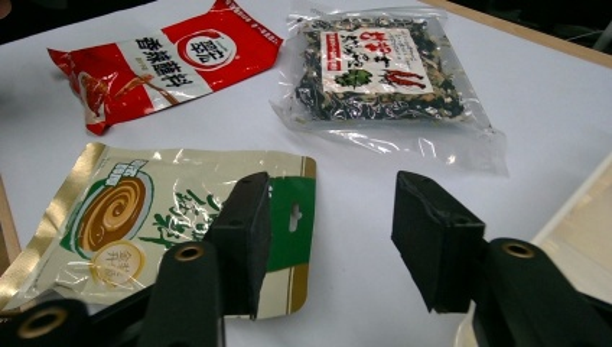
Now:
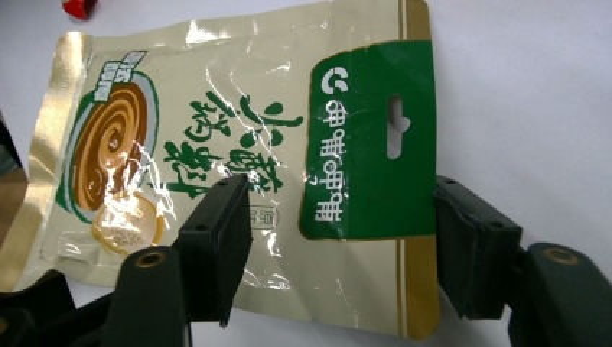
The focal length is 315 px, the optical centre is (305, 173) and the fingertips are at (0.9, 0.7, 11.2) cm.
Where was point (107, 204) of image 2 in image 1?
[105, 248]
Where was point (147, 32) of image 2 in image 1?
[150, 150]
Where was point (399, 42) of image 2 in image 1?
[300, 177]
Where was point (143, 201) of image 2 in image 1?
[133, 248]
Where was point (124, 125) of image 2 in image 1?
[127, 201]
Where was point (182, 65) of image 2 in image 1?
[172, 172]
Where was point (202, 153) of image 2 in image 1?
[179, 223]
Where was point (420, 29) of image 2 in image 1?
[311, 172]
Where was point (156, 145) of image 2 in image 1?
[148, 215]
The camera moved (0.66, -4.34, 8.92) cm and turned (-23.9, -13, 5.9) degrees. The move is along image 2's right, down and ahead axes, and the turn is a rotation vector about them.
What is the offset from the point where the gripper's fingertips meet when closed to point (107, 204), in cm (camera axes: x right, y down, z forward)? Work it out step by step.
Same point in image 1: (105, 248)
Lens distortion: small
Corrected for the turn = (105, 248) rotated by (23.9, 13, -5.9) degrees = (198, 128)
Shift in x = 198 - 107 = 91 px
Pixels from centre = 198 - 305 = -107 px
Depth = (focal length × move right - pixels from centre × move ahead) / shift = (315 × 0.66 - (-107) × 8.92) / 91 = (207.9 - (-954.44)) / 91 = 1162.34 / 91 = 12.8 cm
Right of the camera = (x - centre x) × depth / focal length = (107 - 305) × 12.8 / 315 = -8.0 cm
Down from the camera = (y - centre y) × depth / focal length = (204 - 173) × 12.8 / 315 = 1.3 cm
From the fingertips = (right, down, depth) - fingertips = (-8.0, 1.3, 12.8) - (0.9, 0.7, 11.2) = (-8.9, 0.6, 1.6) cm
Between the fingers? no
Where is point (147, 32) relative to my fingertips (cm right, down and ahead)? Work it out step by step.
Same point in image 1: (150, 150)
Lens distortion: small
Corrected for the turn = (150, 150) rotated by (23.9, 13, -5.9) degrees = (211, 27)
Shift in x = 211 - 147 = 64 px
Pixels from centre = 211 - 305 = -94 px
Depth = (focal length × move right - pixels from centre × move ahead) / shift = (315 × 0.66 - (-94) × 8.92) / 64 = (207.9 - (-838.48)) / 64 = 1046.38 / 64 = 16.3 cm
Right of the camera = (x - centre x) × depth / focal length = (147 - 305) × 16.3 / 315 = -8.2 cm
Down from the camera = (y - centre y) × depth / focal length = (32 - 173) × 16.3 / 315 = -7.3 cm
From the fingertips = (right, down, depth) - fingertips = (-8.2, -7.3, 16.3) - (0.9, 0.7, 11.2) = (-9.1, -8.0, 5.1) cm
Between the fingers? no
